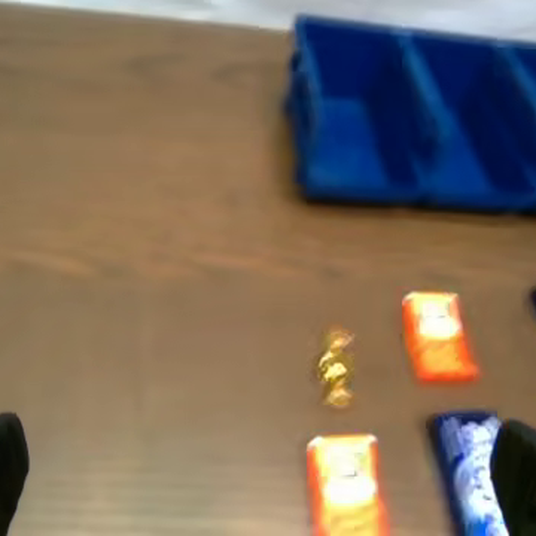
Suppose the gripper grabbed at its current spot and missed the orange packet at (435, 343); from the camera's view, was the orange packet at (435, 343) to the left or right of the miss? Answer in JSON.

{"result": "right"}

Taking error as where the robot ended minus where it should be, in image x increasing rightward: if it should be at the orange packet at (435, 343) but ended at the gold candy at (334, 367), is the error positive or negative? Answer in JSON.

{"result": "negative"}

